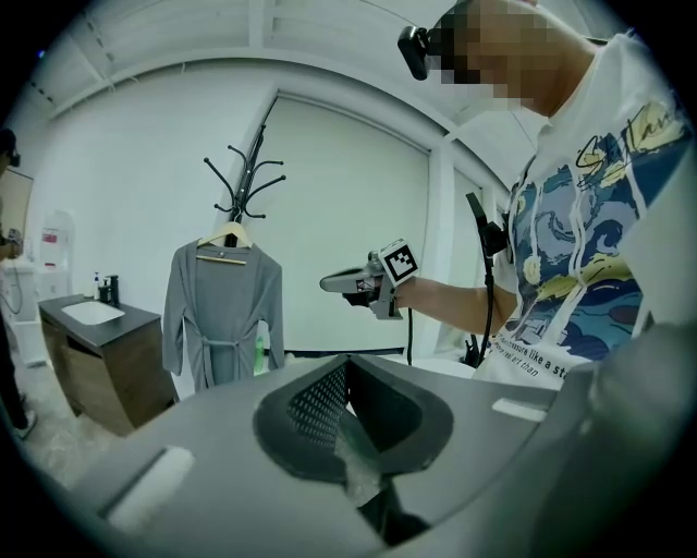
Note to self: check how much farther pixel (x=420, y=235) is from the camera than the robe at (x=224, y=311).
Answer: My estimate is 825 millimeters.
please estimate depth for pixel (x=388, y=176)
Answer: 1229 millimeters or so.
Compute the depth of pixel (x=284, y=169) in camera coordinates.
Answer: The depth is 981 millimeters.
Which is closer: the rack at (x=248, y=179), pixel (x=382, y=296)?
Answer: pixel (x=382, y=296)
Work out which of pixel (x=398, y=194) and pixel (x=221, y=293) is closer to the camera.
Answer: Pretty sure it's pixel (x=221, y=293).
